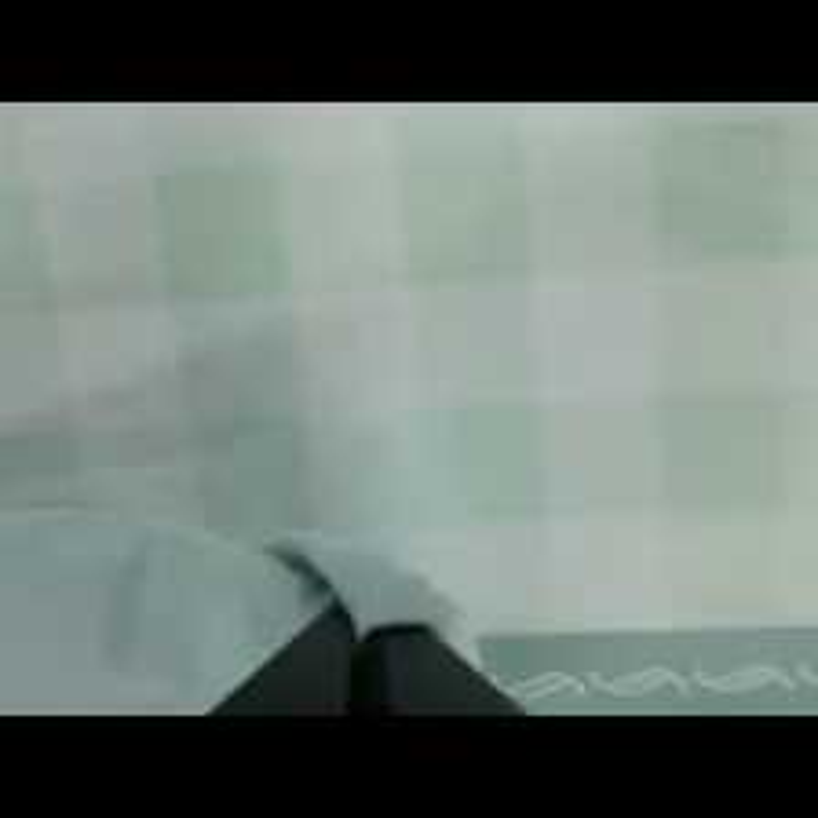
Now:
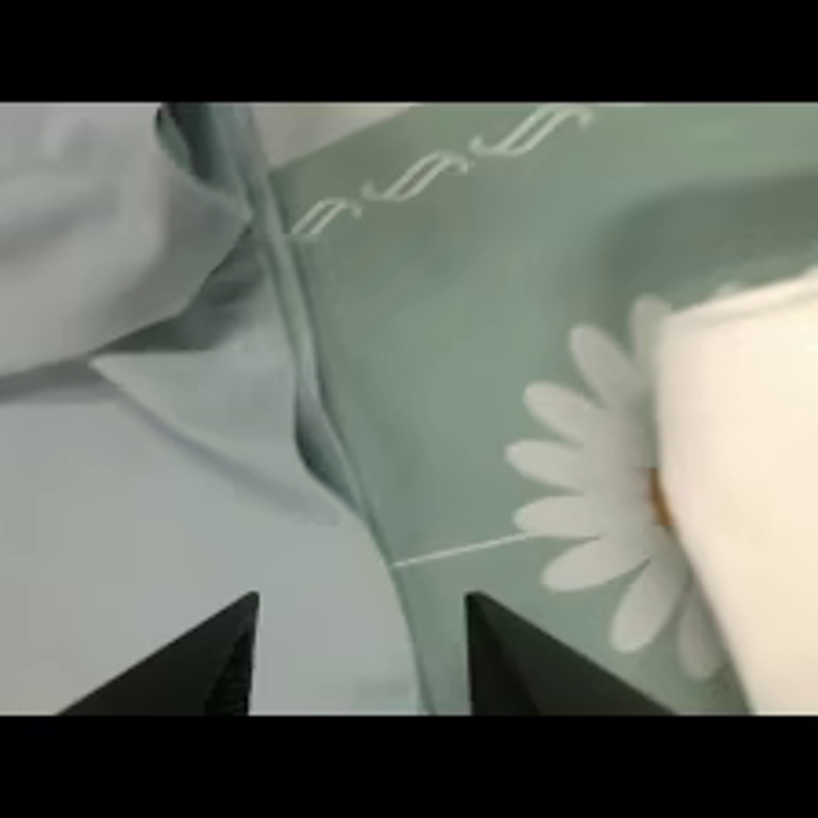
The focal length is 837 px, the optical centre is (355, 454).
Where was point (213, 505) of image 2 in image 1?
out of view
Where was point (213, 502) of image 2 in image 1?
out of view
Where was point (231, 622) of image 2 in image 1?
on the gripper
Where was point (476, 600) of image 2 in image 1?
on the gripper
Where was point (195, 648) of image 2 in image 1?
on the gripper
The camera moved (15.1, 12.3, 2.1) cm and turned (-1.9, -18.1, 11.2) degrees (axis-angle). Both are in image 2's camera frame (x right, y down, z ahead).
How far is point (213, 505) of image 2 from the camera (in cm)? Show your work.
Match in image 1: out of view, so can't triangulate
Depth by eye ≈ 30.8 cm
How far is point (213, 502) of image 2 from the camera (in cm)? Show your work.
Match in image 1: out of view, so can't triangulate
Depth by eye ≈ 30.8 cm
